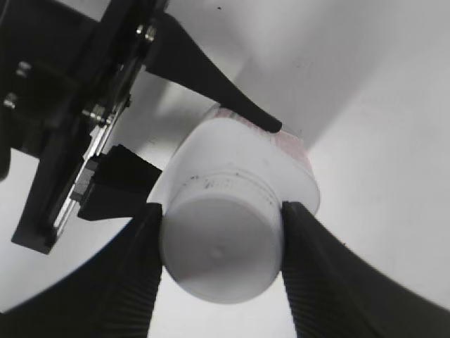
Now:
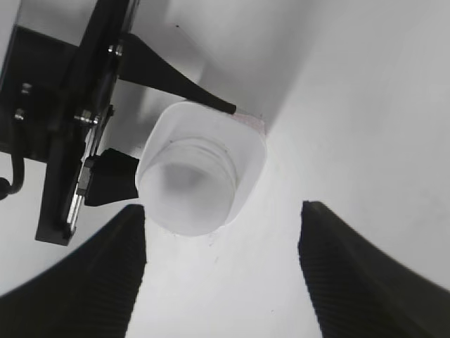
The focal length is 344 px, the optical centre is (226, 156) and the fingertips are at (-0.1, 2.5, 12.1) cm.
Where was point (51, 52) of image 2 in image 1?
[62, 22]
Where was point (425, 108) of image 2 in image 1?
out of view
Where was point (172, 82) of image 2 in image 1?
[211, 84]
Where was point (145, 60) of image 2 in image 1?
[181, 53]
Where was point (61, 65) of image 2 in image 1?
[73, 41]
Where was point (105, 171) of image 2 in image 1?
[111, 181]
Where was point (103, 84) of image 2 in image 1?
[124, 74]
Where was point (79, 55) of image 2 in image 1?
[99, 32]
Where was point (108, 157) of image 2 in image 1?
[117, 159]
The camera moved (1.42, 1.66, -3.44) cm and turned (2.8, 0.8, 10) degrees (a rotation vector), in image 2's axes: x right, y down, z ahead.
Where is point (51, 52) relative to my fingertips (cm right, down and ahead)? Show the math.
Same point in image 1: (62, 22)
Lens distortion: small
With the camera's turn undone = (62, 22) rotated by (-2.8, -0.8, -10) degrees = (39, 70)
Parallax in y = 70 - 52 = 18 px
Pixels from centre = 70 - 156 = -86 px
Depth = (focal length * move down - pixels from centre * move ahead) / parallax = (344 * 1.66 - (-86) * (-3.44)) / 18 = (571.04 - 295.84) / 18 = 275.2 / 18 = 15.3 cm
Right of the camera ≈ -7.7 cm
Down from the camera ≈ -4.5 cm
Offset = (right, down, depth) - fingertips = (-7.7, -4.5, 15.3) - (-0.1, 2.5, 12.1) = (-7.6, -7.0, 3.2) cm
Between the fingers? no
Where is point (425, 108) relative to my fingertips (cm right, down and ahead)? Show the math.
Same point in image 1: out of view, so can't triangulate
Estimated depth ≈ 23.4 cm
Right of the camera ≈ 13.3 cm
Down from the camera ≈ -3.2 cm
Offset = (right, down, depth) - fingertips = (13.3, -3.2, 23.4) - (-0.1, 2.5, 12.1) = (13.4, -5.7, 11.3) cm
Between the fingers? no
